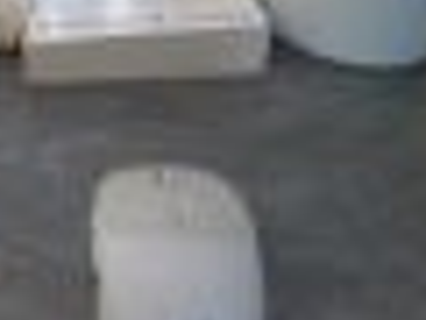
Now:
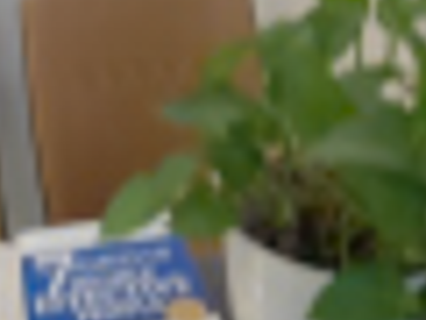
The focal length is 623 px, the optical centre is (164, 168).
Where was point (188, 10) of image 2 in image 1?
out of view
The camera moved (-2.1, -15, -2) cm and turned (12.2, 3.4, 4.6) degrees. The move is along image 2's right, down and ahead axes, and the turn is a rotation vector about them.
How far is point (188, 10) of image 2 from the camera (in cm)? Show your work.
Match in image 1: out of view, so can't triangulate
Depth by eye ≈ 100.7 cm
